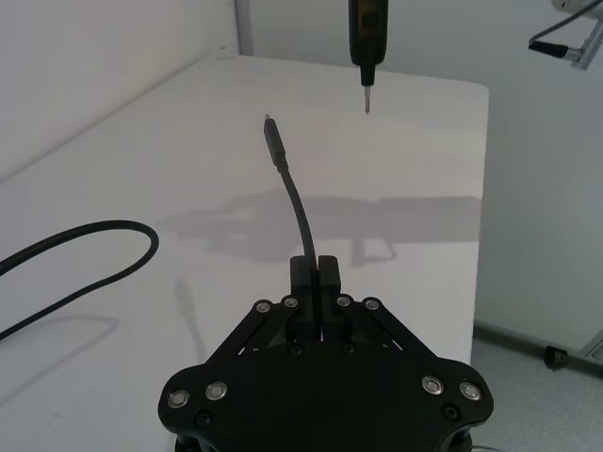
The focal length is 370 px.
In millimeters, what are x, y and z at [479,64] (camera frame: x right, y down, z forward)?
(310, -283, 638)

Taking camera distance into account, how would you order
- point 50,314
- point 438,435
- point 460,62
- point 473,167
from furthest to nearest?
1. point 460,62
2. point 473,167
3. point 50,314
4. point 438,435

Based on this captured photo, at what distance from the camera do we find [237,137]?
1.568ft

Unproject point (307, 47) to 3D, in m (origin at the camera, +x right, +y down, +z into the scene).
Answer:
(0.014, -0.355, 0.727)

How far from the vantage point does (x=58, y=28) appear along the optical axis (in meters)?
0.456

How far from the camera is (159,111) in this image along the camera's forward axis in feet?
1.779

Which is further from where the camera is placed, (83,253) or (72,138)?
(72,138)

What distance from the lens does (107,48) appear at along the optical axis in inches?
20.85

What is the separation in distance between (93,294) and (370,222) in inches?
9.67

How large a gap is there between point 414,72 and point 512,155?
252 mm

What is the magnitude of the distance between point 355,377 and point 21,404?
0.811 feet

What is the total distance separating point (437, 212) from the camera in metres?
0.354

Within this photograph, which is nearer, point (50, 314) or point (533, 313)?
point (50, 314)

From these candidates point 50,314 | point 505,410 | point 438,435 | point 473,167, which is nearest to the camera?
point 438,435

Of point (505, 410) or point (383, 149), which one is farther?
point (505, 410)

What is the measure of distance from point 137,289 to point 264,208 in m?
0.138

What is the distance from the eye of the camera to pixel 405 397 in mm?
96

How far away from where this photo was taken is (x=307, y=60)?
0.735 metres

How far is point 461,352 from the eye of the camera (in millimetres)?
247

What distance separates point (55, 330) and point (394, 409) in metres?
0.276

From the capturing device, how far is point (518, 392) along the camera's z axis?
0.913 m

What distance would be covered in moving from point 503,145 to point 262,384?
2.484 ft

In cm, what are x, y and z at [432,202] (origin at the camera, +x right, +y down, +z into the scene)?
(13.1, -2.4, 36.5)
